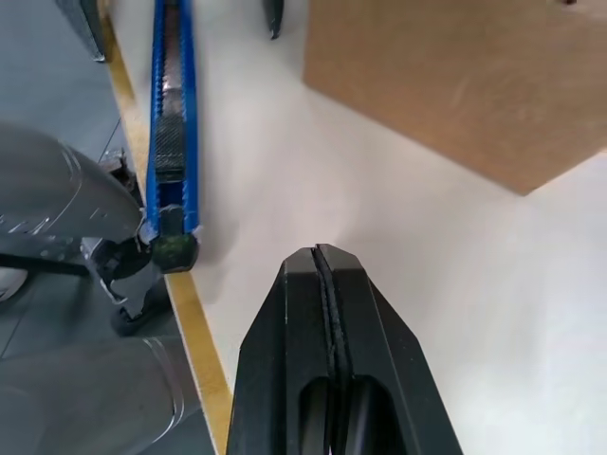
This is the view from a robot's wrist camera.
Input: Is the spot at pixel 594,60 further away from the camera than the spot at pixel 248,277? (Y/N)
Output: N.
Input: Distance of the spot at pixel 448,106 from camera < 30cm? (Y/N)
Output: Y.
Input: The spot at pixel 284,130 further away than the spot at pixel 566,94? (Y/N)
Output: Y.
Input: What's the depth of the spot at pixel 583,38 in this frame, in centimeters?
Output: 8.2cm.
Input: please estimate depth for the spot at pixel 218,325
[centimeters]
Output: 11.2cm.
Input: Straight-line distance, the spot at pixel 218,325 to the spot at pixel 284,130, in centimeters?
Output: 7.4cm.
